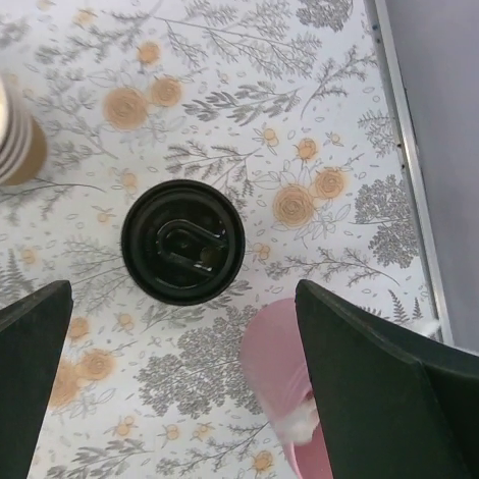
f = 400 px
Before I do anything, I need to know how wide the black lid seen at x=181, y=229 is.

About 8.6 centimeters.

How far is the black lid seen at x=181, y=229 from me, looking through this camera?

About 27.4 centimeters.

